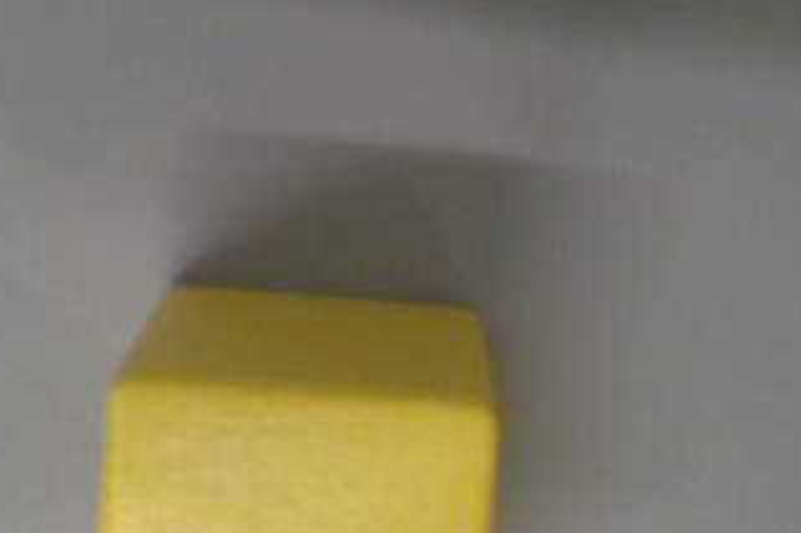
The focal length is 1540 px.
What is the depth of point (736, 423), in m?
0.212
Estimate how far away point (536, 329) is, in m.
0.211
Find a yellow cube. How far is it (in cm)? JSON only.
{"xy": [299, 438], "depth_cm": 17.1}
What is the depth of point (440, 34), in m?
0.207
